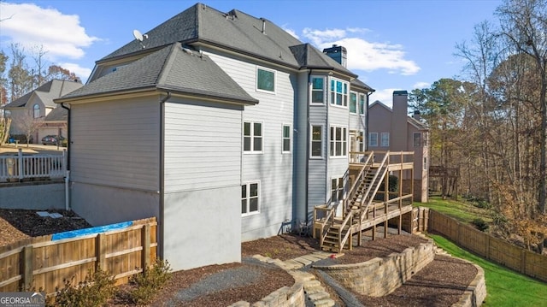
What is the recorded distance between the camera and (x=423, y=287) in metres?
14.8

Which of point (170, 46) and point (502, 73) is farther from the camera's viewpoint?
point (502, 73)

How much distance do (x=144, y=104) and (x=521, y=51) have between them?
2460cm

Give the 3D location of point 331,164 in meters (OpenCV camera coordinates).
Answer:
(2.98, 0.57, 18.16)

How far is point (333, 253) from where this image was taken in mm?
14859

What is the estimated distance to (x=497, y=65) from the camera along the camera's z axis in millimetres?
26406

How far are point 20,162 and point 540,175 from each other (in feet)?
87.5

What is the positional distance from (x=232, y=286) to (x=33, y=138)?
37150mm

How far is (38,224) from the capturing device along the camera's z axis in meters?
11.0

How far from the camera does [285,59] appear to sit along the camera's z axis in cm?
1739

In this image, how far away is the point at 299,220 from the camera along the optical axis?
59.5 feet

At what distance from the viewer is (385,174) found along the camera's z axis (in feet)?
61.8

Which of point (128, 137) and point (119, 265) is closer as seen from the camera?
point (119, 265)

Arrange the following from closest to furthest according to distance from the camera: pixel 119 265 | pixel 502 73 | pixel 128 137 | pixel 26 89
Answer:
1. pixel 119 265
2. pixel 128 137
3. pixel 502 73
4. pixel 26 89

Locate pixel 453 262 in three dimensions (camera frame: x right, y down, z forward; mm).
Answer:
(9313, 5619, 18203)

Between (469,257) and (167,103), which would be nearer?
(167,103)

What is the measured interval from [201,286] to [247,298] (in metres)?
1.39

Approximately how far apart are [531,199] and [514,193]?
0.94 meters

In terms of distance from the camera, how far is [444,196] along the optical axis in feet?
119

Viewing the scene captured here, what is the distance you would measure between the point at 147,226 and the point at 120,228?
2.73 ft

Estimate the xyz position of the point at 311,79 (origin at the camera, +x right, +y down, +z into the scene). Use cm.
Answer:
(193, -373, 1784)

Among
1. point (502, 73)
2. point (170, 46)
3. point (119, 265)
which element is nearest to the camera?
point (119, 265)

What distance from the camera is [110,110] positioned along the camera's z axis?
11.4 m
